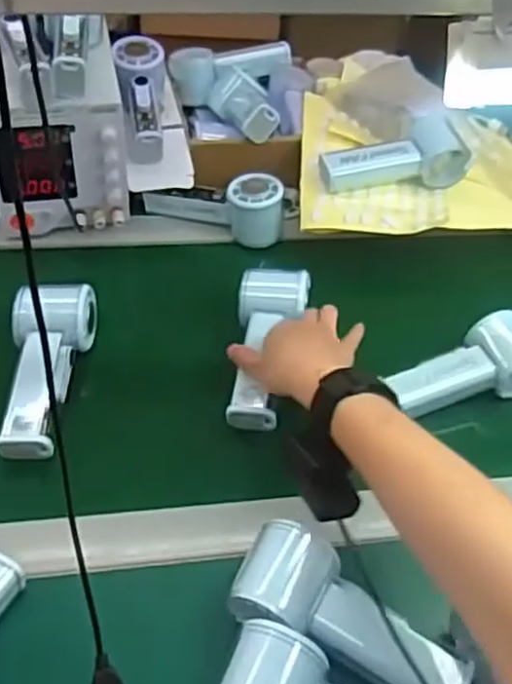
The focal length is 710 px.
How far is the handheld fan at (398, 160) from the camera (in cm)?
75.2
